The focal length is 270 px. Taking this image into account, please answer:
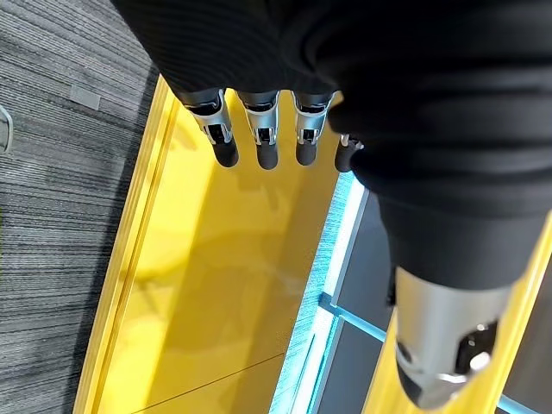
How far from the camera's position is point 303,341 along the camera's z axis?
35.31 inches

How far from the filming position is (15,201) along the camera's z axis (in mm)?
353

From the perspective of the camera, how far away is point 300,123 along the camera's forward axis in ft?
0.512

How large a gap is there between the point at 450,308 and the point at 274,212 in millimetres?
411

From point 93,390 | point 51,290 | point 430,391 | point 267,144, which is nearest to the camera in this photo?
point 430,391

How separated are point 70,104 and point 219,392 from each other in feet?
1.645

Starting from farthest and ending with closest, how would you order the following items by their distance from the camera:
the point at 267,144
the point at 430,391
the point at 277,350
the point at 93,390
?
the point at 277,350 > the point at 93,390 > the point at 267,144 > the point at 430,391

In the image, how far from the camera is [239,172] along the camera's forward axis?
39.4cm

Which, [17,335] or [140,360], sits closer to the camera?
[140,360]

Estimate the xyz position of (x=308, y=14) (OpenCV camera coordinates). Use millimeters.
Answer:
(5, -40, 51)

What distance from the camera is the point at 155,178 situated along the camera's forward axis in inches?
12.48

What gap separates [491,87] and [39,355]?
1.936 ft

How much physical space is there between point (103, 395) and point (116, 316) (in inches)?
3.91

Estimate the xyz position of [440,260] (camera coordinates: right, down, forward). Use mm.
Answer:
(33, 8, 56)

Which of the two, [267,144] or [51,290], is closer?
[267,144]

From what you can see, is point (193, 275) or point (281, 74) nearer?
point (281, 74)

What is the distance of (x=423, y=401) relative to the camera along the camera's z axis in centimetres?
7.7

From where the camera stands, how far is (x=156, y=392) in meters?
0.373

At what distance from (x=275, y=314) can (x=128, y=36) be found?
0.525m

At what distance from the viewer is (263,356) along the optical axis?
53.9 centimetres

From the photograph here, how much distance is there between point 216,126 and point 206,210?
9.52 inches

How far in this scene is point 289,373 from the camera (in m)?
0.880

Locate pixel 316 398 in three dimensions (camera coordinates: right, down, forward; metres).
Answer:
(0.114, 0.588, 0.909)
